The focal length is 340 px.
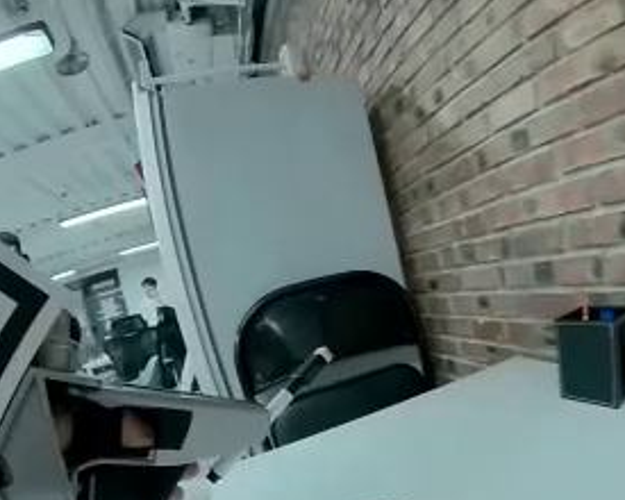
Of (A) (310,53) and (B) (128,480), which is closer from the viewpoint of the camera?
(B) (128,480)

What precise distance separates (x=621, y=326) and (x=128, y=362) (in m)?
3.34

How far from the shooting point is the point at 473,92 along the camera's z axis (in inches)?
24.30

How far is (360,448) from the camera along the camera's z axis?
414mm

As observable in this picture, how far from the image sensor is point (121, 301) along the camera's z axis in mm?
3722

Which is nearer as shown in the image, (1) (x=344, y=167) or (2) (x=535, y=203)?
(2) (x=535, y=203)

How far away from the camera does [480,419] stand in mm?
388

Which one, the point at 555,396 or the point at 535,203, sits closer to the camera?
the point at 555,396

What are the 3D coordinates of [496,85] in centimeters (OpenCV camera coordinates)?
(31.0, -31.3, 56.0)

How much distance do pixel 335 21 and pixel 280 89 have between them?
53.8cm

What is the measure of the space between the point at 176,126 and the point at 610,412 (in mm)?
964

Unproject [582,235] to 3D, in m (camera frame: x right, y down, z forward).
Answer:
(0.401, -0.044, 0.428)

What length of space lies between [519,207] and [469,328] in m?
0.33

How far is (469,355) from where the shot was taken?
29.57 inches

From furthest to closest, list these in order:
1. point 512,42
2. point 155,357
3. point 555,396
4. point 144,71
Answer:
point 155,357, point 144,71, point 512,42, point 555,396

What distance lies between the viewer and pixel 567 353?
35.4 centimetres

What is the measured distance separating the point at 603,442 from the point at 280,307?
0.63 m

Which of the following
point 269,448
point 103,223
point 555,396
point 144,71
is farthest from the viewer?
point 103,223

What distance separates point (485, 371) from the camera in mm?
555

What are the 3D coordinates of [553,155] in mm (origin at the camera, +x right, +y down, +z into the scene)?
(365, -169, 468)

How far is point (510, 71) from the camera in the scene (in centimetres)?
52.3

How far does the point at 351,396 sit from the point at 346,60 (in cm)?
105.3

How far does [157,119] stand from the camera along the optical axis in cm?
79.1
